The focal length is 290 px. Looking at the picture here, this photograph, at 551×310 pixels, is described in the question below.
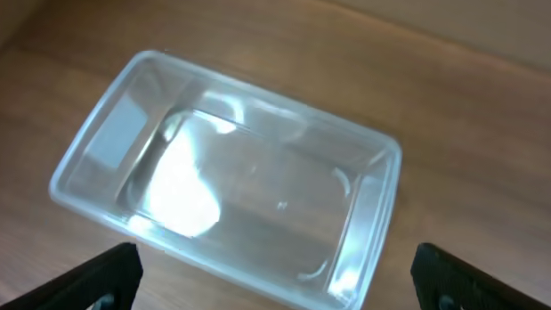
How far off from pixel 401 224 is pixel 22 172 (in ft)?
1.667

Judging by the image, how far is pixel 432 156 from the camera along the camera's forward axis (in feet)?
1.330

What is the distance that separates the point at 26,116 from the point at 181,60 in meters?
0.233

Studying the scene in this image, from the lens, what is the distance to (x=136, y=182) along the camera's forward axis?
0.386 meters

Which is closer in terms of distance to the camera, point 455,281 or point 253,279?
point 455,281

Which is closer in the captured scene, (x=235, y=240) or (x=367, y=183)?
(x=235, y=240)

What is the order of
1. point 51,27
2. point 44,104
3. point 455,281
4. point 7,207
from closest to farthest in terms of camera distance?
point 455,281 → point 7,207 → point 44,104 → point 51,27

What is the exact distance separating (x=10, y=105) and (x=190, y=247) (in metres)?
0.342

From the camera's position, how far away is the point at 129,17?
481 millimetres

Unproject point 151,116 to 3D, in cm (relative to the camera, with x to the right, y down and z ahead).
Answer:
(-17.9, -5.6, 41.9)

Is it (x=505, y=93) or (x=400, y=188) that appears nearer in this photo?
(x=400, y=188)

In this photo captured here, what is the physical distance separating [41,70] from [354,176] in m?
0.495

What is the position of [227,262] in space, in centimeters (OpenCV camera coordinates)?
(-5.9, 13.1, 35.4)

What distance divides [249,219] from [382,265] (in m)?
0.175

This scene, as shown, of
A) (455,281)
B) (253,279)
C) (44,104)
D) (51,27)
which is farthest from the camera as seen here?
(51,27)

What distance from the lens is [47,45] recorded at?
458 mm

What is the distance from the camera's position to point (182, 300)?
33.9 cm

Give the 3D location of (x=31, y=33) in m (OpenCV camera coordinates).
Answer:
(-0.392, -0.196, 0.466)

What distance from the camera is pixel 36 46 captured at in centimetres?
45.7

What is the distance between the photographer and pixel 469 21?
0.439 metres

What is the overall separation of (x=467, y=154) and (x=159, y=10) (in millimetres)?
537

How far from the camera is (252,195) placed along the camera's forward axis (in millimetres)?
382

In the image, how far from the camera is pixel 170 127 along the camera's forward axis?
0.414 m
